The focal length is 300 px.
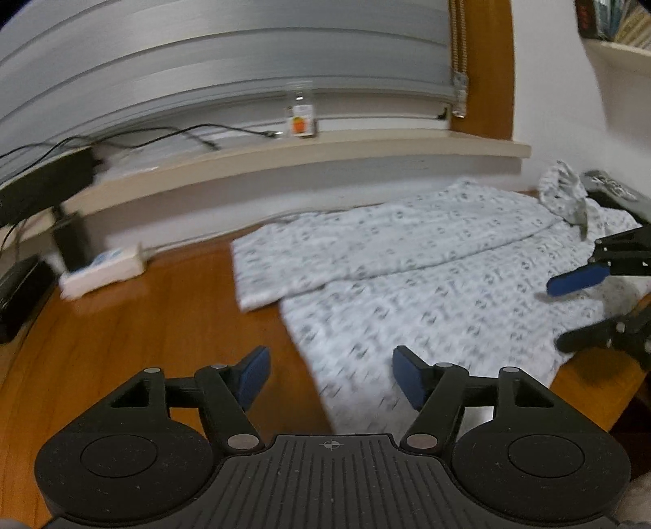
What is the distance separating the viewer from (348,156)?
1.250ft

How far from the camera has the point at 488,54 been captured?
383 millimetres

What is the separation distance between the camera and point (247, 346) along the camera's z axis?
0.226 meters

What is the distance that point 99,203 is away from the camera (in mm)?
294

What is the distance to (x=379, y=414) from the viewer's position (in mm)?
165

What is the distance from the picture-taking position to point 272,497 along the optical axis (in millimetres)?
41

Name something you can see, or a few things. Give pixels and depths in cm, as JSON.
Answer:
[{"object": "wooden floor", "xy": [143, 326], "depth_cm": 24.5}, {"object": "power strip", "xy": [104, 271], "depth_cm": 29.6}, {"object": "patterned white garment", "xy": [427, 277], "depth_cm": 28.4}]

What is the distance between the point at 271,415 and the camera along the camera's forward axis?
174 mm

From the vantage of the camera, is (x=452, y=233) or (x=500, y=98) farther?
(x=500, y=98)

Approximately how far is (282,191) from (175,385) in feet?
1.214

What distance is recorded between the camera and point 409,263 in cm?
29.9

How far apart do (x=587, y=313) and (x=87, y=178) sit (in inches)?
24.41

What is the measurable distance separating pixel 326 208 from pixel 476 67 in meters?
0.396

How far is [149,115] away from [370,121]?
1.209 ft

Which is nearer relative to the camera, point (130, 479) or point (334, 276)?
point (130, 479)

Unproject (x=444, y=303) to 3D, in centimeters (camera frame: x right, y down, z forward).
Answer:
(9.4, 2.1, 24.6)

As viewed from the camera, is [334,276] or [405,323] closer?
[405,323]

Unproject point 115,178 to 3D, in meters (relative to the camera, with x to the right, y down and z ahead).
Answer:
(-0.272, -0.125, 0.296)
